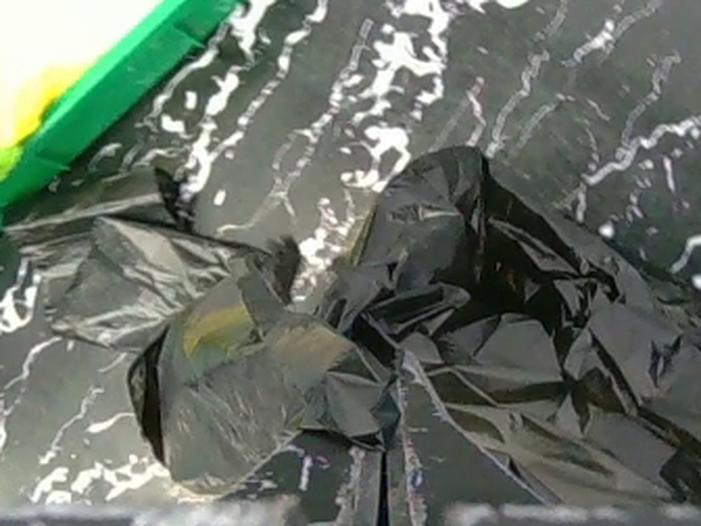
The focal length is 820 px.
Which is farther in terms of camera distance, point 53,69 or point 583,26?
point 53,69

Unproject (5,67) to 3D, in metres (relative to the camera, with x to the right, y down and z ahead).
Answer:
(-0.198, -0.112, 0.479)

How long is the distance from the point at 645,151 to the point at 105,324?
0.347 m

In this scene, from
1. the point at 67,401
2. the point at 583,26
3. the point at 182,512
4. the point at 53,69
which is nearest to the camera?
the point at 182,512

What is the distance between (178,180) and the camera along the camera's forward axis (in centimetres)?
53.5

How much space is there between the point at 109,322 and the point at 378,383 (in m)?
0.437

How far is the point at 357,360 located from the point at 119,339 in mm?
424

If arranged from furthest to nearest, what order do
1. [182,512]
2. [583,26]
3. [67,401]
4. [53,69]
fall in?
1. [67,401]
2. [53,69]
3. [583,26]
4. [182,512]

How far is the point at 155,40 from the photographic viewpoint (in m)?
0.498

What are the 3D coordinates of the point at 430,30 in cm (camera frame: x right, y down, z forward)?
(4.8, -13.8, 48.3)

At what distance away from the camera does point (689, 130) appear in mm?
426

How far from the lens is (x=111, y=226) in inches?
20.70

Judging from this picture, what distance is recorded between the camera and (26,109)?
48.6 cm

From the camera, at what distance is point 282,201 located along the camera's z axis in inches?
20.00

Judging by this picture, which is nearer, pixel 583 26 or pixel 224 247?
pixel 583 26

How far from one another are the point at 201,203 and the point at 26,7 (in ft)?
0.502

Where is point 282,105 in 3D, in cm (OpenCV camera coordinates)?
(-4.2, -9.8, 51.4)

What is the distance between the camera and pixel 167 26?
1.608 ft

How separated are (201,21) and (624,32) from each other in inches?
10.06

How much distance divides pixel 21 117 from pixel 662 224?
1.206ft

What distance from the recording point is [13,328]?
573 millimetres

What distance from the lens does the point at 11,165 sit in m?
0.489
